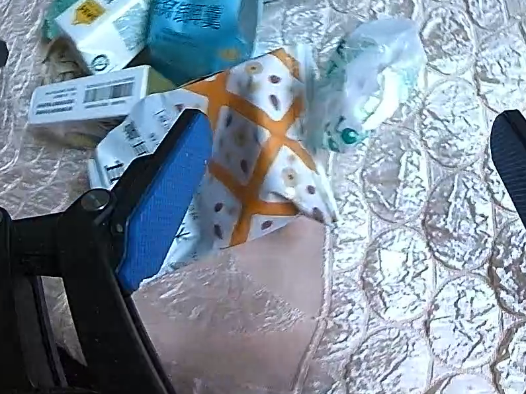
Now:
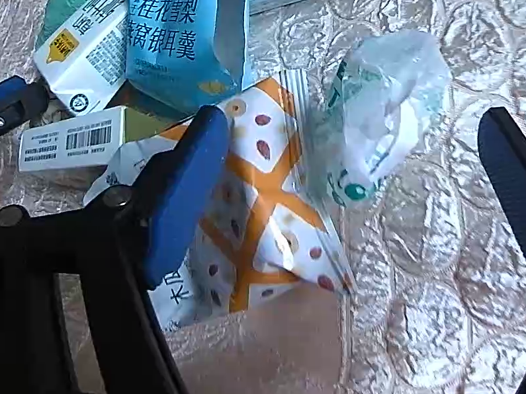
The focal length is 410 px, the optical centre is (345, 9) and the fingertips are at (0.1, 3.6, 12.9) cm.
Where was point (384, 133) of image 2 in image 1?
[373, 92]
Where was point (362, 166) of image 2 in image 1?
[356, 113]
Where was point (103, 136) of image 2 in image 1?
[125, 90]
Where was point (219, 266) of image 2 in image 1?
[225, 204]
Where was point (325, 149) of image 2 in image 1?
[324, 107]
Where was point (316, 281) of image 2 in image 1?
[311, 213]
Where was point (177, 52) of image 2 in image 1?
[202, 22]
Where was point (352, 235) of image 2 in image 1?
[337, 185]
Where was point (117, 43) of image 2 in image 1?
[141, 14]
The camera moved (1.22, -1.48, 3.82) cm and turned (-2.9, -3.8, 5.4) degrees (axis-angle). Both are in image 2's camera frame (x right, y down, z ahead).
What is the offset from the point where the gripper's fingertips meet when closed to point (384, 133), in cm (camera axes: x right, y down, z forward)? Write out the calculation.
Match in image 1: (373, 92)
Lens distortion: small
With the camera's turn undone = (373, 92) rotated by (2.9, 3.8, -5.4) degrees = (407, 67)
Disparity in y = 67 - 133 = -66 px
Pixels from centre = 67 - 9 = 58 px
Depth = (focal length × move down - pixels from centre × move ahead) / disparity = (410 × (-1.48) - 58 × 3.82) / (-66) = (-606.8 - 221.56) / (-66) = -828.36 / (-66) = 12.6 cm
Right of the camera = (x - centre x) × depth / focal length = (384 - 345) × 12.6 / 410 = 1.2 cm
Down from the camera = (y - centre y) × depth / focal length = (133 - 9) × 12.6 / 410 = 3.8 cm
From the fingertips = (right, down, depth) - fingertips = (1.2, 3.8, 12.6) - (0.1, 3.6, 12.9) = (1.1, 0.2, -0.3) cm
Would the fingertips close on that exact spot? yes
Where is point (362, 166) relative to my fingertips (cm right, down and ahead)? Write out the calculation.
Match in image 1: (356, 113)
Lens distortion: small
With the camera's turn undone = (356, 113) rotated by (2.9, 3.8, -5.4) degrees = (392, 89)
Disparity in y = 89 - 166 = -77 px
Pixels from centre = 89 - 9 = 80 px
Depth = (focal length × move down - pixels from centre × move ahead) / disparity = (410 × (-1.48) - 80 × 3.82) / (-77) = (-606.8 - 305.6) / (-77) = -912.4 / (-77) = 11.8 cm
Right of the camera ≈ 0.5 cm
Down from the camera ≈ 4.8 cm
From the fingertips = (right, down, depth) - fingertips = (0.5, 4.8, 11.8) - (0.1, 3.6, 12.9) = (0.4, 1.2, -1.1) cm
Would the fingertips close on that exact spot? yes
